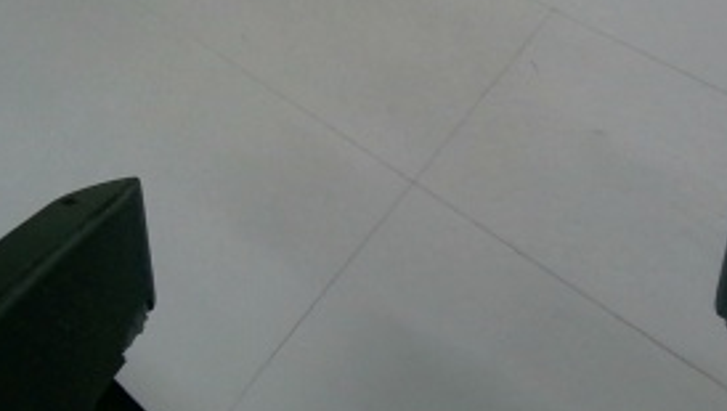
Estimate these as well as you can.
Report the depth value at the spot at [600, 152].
That's 19.7 centimetres.
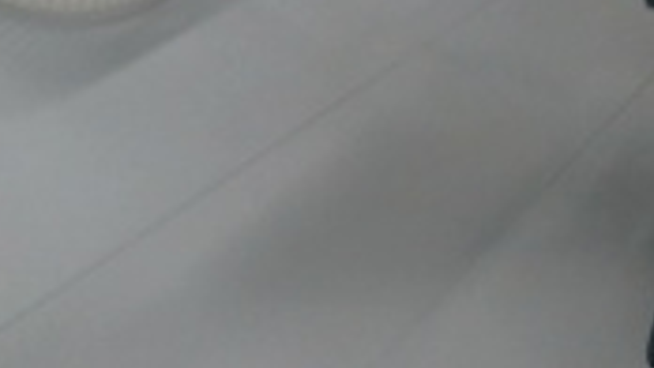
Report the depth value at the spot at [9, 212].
That's 27.7 centimetres.
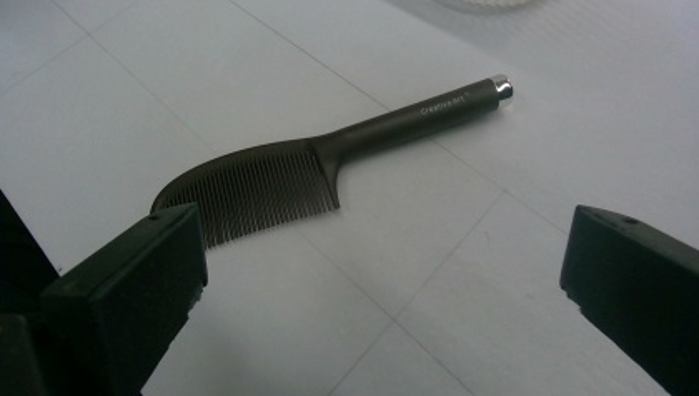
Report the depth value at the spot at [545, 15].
That's 24.2 centimetres.
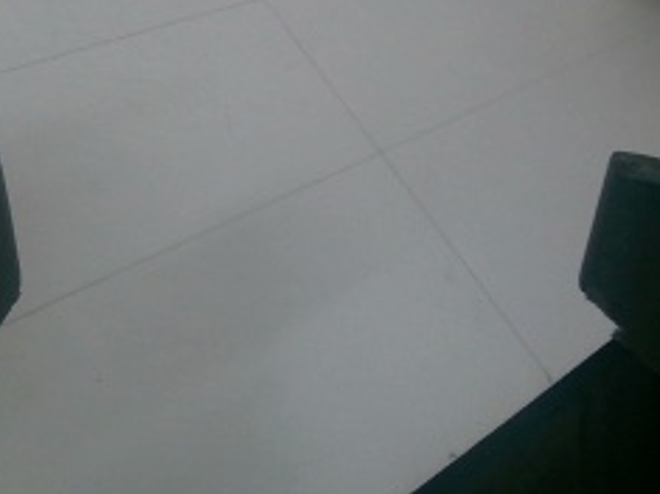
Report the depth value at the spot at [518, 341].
That's 23.2 centimetres.
